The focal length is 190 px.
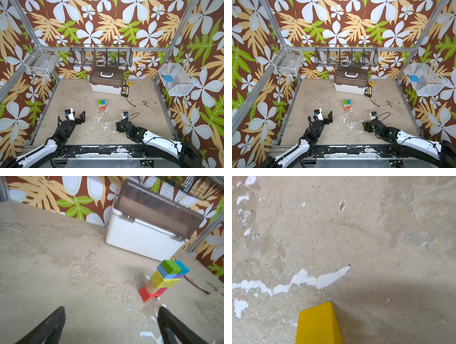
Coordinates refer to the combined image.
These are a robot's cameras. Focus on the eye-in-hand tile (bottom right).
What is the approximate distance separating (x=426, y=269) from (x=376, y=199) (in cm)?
6.6

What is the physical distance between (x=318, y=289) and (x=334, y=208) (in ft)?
0.23

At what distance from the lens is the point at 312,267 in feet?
0.54

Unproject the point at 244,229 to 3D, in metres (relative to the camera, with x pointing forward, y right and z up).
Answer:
(0.183, -0.104, 0.030)

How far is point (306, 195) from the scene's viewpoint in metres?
0.18

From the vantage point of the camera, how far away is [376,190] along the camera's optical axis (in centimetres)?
16.8

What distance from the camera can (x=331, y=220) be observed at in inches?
6.65

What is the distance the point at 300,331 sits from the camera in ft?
0.46

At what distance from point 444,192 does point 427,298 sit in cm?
7.8

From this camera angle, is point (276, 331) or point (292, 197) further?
point (292, 197)

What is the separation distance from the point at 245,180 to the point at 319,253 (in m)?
0.12

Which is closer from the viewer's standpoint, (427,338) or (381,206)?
(427,338)

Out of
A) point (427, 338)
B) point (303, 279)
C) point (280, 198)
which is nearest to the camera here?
point (427, 338)

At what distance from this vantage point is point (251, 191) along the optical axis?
0.19 m

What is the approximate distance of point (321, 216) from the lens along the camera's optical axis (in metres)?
0.17

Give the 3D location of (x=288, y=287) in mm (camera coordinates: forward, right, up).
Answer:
(163, -50, -23)

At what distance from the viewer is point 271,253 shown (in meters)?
0.17

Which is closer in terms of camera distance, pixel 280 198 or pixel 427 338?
pixel 427 338

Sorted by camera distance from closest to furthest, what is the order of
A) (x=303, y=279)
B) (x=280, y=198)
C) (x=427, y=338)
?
(x=427, y=338) → (x=303, y=279) → (x=280, y=198)

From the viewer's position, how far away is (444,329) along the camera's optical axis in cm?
14.0

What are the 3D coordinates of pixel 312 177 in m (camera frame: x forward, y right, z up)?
(0.182, -0.032, 0.077)

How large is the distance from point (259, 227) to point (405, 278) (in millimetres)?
141

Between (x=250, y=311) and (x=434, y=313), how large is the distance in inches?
5.87
